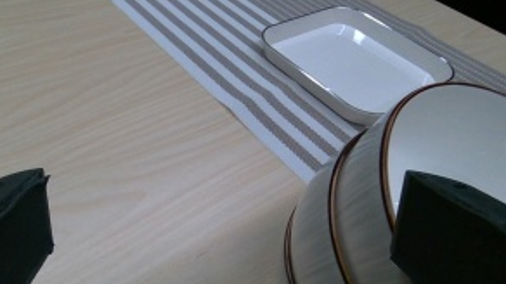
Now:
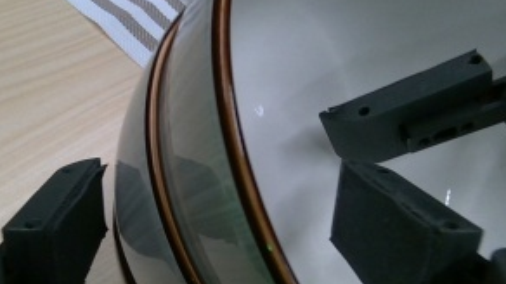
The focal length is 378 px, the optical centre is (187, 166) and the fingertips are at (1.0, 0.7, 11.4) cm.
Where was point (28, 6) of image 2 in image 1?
[177, 92]
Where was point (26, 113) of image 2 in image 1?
[183, 177]
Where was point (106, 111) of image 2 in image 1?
[240, 180]
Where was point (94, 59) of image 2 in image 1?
[228, 137]
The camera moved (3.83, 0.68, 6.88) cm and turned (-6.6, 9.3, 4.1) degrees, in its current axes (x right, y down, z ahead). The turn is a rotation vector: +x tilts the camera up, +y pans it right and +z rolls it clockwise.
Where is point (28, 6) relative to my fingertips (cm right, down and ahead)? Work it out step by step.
Match in image 1: (177, 92)
Lens distortion: small
Without the rotation = (177, 92) rotated by (6.6, -9.3, -4.1) degrees = (106, 47)
Disparity in x = 106 - 28 = 78 px
Pixels from centre = 106 - 187 = -81 px
Depth = (focal length × move right - pixels from centre × move ahead) / disparity = (378 × 3.83 - (-81) × 6.88) / 78 = (1447.74 - (-557.28)) / 78 = 2005.02 / 78 = 25.7 cm
Right of the camera ≈ -10.9 cm
Down from the camera ≈ -11.1 cm
Offset = (right, down, depth) - fingertips = (-10.9, -11.1, 25.7) - (1.0, 0.7, 11.4) = (-11.9, -11.8, 14.3) cm
If I closed now, would that point be between the fingertips? no
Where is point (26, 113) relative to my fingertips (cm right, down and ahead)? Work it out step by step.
Match in image 1: (183, 177)
Lens distortion: small
Without the rotation = (183, 177) rotated by (6.6, -9.3, -4.1) degrees = (120, 136)
Disparity in x = 120 - 26 = 94 px
Pixels from centre = 120 - 187 = -67 px
Depth = (focal length × move right - pixels from centre × move ahead) / disparity = (378 × 3.83 - (-67) × 6.88) / 94 = (1447.74 - (-460.96)) / 94 = 1908.7 / 94 = 20.3 cm
Right of the camera = (x - centre x) × depth / focal length = (26 - 187) × 20.3 / 378 = -8.6 cm
Down from the camera = (y - centre y) × depth / focal length = (113 - 166) × 20.3 / 378 = -2.8 cm
Offset = (right, down, depth) - fingertips = (-8.6, -2.8, 20.3) - (1.0, 0.7, 11.4) = (-9.6, -3.5, 8.9) cm
If I closed now, would that point be between the fingertips? no
